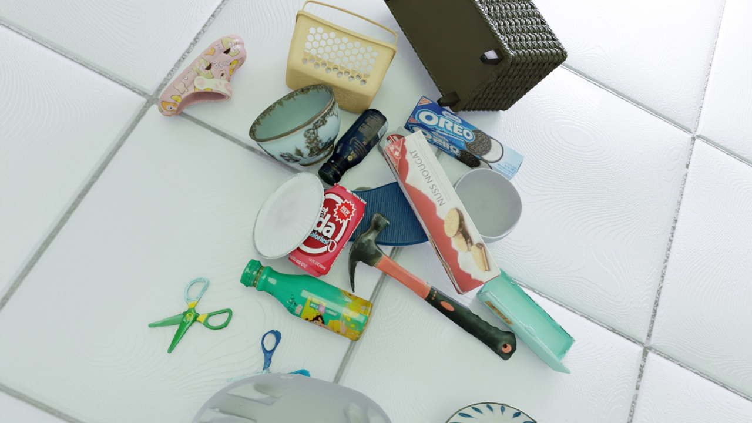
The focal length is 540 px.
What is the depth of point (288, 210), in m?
0.86
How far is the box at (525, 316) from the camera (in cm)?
92.0
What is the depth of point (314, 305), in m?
0.82
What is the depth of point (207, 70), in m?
0.90
